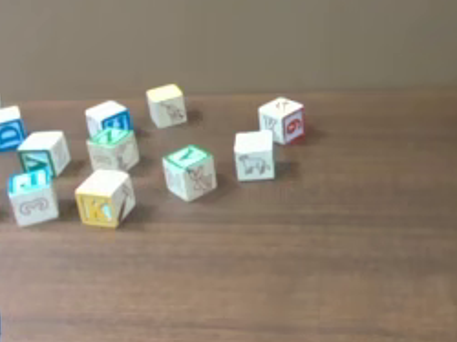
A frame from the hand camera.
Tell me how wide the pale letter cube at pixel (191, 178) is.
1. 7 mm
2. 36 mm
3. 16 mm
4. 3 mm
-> 2
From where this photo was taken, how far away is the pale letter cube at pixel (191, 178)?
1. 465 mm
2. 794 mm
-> 1
